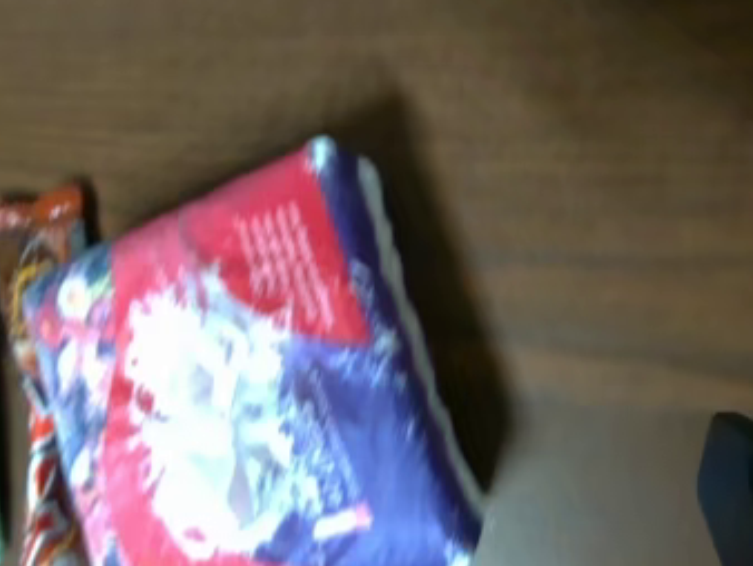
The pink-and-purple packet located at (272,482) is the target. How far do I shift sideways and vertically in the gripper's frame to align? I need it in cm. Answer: It's 1.2 centimeters to the left and 7.8 centimeters down.
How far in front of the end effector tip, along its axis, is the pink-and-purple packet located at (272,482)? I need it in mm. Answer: Around 85 millimeters forward.
